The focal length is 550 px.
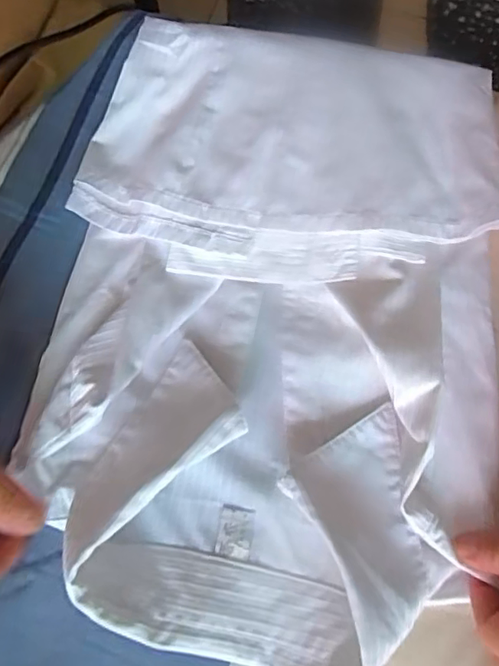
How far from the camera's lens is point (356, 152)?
1.126ft

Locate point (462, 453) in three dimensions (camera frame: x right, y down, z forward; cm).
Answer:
(11.8, 6.5, 30.6)

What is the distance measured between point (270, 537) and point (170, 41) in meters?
0.339

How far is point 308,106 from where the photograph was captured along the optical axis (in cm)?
36.1

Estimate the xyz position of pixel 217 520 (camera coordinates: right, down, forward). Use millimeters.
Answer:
(-14, 95, 318)

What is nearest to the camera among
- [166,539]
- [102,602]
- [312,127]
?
[102,602]

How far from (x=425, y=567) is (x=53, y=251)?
288mm

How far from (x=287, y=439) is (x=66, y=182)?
0.770 ft

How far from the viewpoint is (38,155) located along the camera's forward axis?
396 millimetres

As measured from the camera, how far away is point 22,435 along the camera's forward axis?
33.5cm

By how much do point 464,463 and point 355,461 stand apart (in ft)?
0.194

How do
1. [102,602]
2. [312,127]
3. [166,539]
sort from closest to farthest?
[102,602] → [166,539] → [312,127]

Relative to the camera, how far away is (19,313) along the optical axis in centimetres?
36.3

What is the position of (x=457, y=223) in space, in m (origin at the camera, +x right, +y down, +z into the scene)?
(0.136, -0.071, 0.339)

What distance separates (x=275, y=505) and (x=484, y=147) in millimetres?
261

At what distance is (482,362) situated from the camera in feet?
1.036

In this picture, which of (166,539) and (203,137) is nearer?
(166,539)

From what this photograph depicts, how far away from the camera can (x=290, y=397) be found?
0.329m

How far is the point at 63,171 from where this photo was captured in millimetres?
396

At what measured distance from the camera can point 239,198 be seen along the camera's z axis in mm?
350

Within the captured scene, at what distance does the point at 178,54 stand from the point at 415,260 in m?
0.233

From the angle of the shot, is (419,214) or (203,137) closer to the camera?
(419,214)

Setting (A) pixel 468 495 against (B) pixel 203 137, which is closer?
(A) pixel 468 495
